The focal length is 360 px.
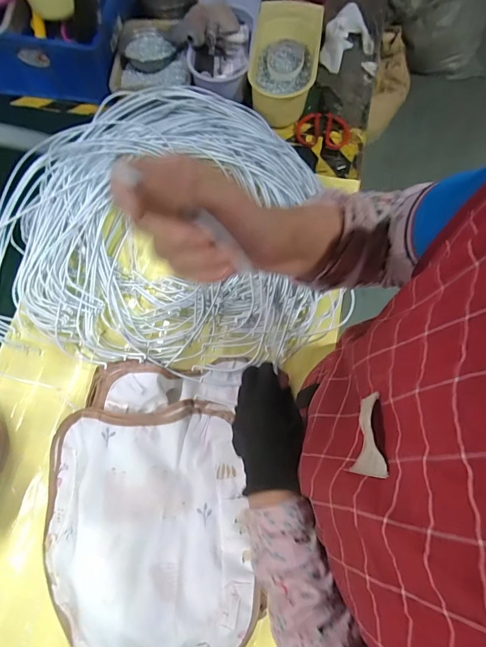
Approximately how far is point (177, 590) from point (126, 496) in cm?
14.8

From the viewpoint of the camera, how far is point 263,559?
1.072ft

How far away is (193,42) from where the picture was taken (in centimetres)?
86.1

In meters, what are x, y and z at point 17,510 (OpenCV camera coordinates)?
(-0.381, 0.316, 0.564)

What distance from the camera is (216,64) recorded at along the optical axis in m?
0.893

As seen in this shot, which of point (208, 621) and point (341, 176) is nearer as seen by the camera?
point (208, 621)

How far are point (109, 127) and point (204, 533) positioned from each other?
2.506ft

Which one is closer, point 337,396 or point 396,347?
point 396,347

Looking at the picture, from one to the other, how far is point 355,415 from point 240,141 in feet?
1.986

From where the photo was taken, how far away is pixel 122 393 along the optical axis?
1.874 ft

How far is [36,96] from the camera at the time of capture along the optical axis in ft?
3.008

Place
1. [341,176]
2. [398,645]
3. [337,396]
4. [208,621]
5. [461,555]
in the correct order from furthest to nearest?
[341,176]
[208,621]
[337,396]
[398,645]
[461,555]

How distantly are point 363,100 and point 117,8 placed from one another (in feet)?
2.046

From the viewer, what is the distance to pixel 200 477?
21.94 inches

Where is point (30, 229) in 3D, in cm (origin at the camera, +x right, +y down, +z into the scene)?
(-42.6, -18.4, 72.1)

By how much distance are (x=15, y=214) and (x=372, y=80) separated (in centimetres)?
86.3

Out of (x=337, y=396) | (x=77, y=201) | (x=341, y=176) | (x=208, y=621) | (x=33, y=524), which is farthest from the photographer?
(x=341, y=176)

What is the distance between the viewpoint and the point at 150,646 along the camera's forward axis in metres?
0.429

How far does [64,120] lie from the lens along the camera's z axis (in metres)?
0.924

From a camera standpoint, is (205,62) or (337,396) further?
(205,62)

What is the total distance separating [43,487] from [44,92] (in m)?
0.925

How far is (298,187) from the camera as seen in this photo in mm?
707

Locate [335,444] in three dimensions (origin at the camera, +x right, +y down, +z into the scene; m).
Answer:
(0.081, 0.110, 0.320)
